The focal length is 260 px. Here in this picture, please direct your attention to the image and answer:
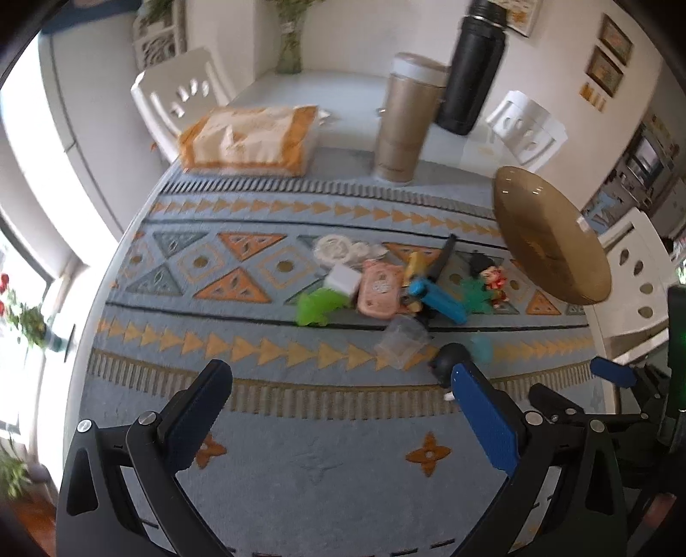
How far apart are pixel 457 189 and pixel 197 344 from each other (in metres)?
0.435

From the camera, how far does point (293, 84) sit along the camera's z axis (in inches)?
24.16

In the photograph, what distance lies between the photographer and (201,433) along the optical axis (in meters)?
0.075

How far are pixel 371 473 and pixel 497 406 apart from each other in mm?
164

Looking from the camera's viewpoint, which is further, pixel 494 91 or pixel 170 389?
pixel 494 91

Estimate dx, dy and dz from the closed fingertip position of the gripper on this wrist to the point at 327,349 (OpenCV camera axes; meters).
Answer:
(-0.011, 0.023, 0.106)

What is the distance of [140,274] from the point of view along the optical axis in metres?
0.248

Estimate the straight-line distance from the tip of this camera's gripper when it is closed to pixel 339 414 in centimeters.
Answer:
10.7

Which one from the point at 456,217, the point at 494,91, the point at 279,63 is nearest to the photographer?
the point at 456,217

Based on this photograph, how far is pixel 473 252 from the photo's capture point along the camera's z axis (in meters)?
0.297

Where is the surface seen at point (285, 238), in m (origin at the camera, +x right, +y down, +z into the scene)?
(-0.062, -0.055, 0.296)

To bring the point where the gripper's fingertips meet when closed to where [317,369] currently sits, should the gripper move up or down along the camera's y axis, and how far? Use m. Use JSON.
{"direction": "down", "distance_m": 0.039}

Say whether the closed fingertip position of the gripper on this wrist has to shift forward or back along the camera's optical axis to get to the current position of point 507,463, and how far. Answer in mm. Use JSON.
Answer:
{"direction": "back", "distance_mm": 77}

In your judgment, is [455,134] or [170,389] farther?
[455,134]

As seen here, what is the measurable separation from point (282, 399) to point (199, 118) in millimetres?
739

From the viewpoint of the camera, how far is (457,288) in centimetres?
28.8

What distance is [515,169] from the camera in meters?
0.342

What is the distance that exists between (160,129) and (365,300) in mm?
592

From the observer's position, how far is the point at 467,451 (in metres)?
0.194

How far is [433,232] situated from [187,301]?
1.013 feet

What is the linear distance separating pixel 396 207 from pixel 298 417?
286 mm

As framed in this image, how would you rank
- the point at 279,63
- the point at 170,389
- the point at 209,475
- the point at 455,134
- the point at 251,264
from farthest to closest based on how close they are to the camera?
the point at 279,63 → the point at 455,134 → the point at 251,264 → the point at 170,389 → the point at 209,475

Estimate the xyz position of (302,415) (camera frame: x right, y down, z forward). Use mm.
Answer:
(-32, 109, 203)

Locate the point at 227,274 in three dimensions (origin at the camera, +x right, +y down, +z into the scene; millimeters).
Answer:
(-120, -13, 264)

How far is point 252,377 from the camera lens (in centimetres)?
21.4

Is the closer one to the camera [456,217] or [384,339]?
[384,339]

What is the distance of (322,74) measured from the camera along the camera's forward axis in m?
0.708
